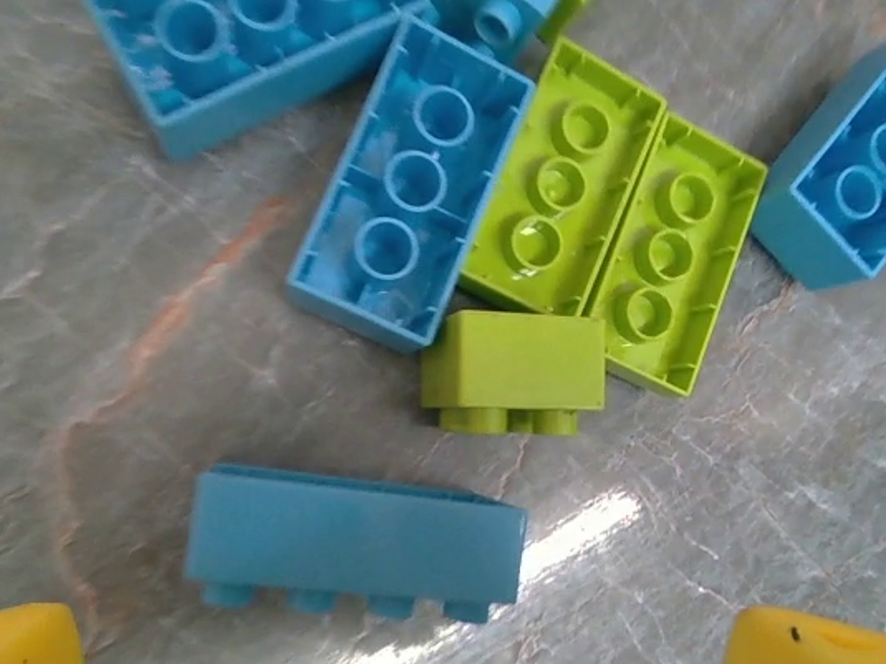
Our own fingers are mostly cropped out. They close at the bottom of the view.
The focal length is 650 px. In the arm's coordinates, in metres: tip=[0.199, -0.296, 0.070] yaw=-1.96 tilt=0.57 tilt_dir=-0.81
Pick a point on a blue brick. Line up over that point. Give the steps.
Blue brick: pixel (355, 537)
Spot straight below the gripper: (364, 591)
Offset right in the image ~ -0.001 m
Offset up in the image ~ 0.010 m
Image right, in the arm's axes = (cos(yaw), sin(yaw)) = (cos(-1.96), sin(-1.96)) = (-0.379, -0.925)
Image up, in the arm's axes = (-sin(yaw), cos(yaw)) = (0.925, -0.379)
Move = offset right * image right + offset up * image up = -0.001 * (-0.379, -0.925) + 0.010 * (0.925, -0.379) = (0.010, -0.003) m
New position = tip + move = (0.199, -0.296) + (0.010, -0.003) = (0.209, -0.299) m
Distance to move = sqrt(0.010**2 + (-0.003)**2) = 0.010 m
Lined up before moving (within 0.02 m)? 0.010 < 0.02, so yes
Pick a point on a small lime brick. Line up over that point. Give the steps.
Small lime brick: pixel (512, 371)
Spot straight below the gripper: (364, 591)
Offset right in the image ~ 0.030 m
Offset up in the image ~ 0.042 m
Image right, in the arm's axes = (cos(yaw), sin(yaw)) = (cos(-1.96), sin(-1.96)) = (-0.379, -0.925)
Image up, in the arm's axes = (-sin(yaw), cos(yaw)) = (0.925, -0.379)
Move = offset right * image right + offset up * image up = 0.030 * (-0.379, -0.925) + 0.042 * (0.925, -0.379) = (0.027, -0.044) m
New position = tip + move = (0.199, -0.296) + (0.027, -0.044) = (0.226, -0.340) m
Distance to move = sqrt(0.027**2 + (-0.044)**2) = 0.052 m
Lined up before moving (within 0.02 m)? 0.052 >= 0.02, so no
